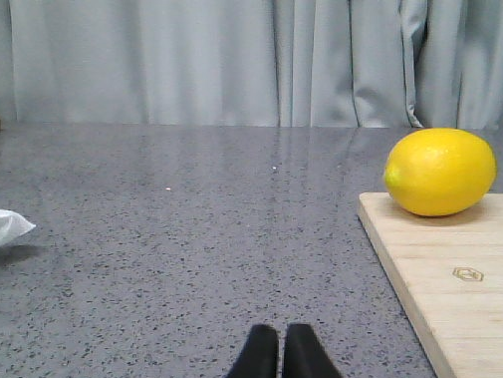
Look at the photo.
need width of the lemon at (439, 170)
(in cm) Answer in JSON.
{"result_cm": 8}
Depth to the lemon at (439, 170), please. (in cm) Answer in JSON.
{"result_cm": 33}
